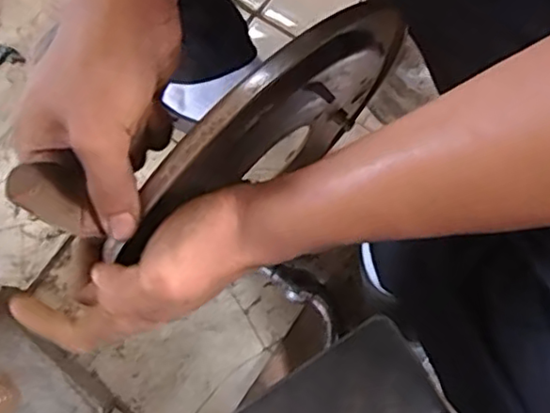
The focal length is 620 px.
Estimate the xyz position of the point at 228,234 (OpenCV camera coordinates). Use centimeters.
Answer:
(-2.3, 1.4, 32.3)

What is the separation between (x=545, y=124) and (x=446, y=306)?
186 millimetres

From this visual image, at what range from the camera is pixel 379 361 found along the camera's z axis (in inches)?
18.71

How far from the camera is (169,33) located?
33.2 cm

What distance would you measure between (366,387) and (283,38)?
39.4 centimetres

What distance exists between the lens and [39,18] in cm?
69.2

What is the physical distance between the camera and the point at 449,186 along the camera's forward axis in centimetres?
28.1

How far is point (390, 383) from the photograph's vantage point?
0.474 metres

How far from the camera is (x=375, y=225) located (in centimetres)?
30.3

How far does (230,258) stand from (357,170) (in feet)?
0.261

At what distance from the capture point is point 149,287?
309mm

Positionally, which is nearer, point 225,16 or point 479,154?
point 479,154

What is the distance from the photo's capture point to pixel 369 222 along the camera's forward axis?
30.3 centimetres

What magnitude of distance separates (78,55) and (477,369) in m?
0.286

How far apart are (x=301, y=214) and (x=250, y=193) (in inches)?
1.34

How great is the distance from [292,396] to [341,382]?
0.039 m

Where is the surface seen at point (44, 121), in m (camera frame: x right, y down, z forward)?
(-0.114, -0.043, 0.310)

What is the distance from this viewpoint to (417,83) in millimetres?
552

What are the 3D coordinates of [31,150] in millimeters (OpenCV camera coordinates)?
(-127, -30, 329)
